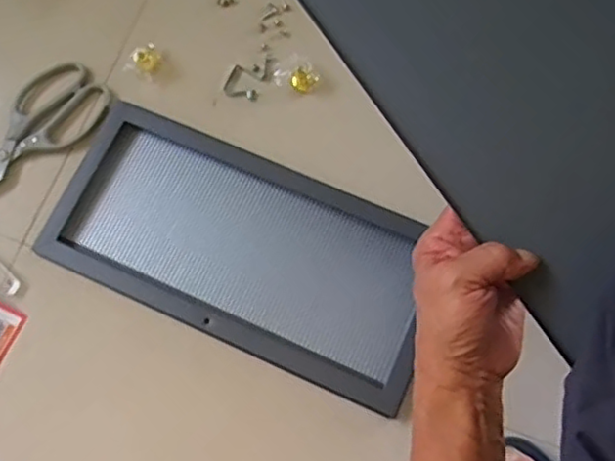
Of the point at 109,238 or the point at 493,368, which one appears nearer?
the point at 493,368

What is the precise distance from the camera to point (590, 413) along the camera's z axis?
272 millimetres

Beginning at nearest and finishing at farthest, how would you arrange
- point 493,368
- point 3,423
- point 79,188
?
point 493,368
point 3,423
point 79,188

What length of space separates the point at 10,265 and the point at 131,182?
0.14 metres

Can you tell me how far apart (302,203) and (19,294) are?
0.919 feet

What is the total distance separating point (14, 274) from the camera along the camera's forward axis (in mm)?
604

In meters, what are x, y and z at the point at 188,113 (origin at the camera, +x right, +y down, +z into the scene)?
(-0.120, -0.117, 0.639)

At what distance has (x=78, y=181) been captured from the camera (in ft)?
2.05

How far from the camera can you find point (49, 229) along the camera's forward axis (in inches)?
23.90

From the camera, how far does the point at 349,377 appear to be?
55.9 cm

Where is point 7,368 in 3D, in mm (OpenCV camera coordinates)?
(-271, 125, 577)

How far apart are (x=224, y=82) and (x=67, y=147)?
0.17m

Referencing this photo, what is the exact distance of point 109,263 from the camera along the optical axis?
59.7 centimetres

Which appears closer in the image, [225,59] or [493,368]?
[493,368]

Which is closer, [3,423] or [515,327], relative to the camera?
[515,327]

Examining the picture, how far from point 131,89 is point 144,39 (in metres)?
0.06

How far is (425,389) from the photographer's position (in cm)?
39.1

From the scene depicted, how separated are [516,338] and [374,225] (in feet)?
0.67

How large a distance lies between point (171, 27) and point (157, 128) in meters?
0.12

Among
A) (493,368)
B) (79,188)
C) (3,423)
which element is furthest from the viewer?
(79,188)

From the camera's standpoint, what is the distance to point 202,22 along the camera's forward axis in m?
0.67

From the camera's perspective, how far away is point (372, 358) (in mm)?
563

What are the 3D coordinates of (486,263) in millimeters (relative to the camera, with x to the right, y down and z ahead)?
(108, 20, 386)
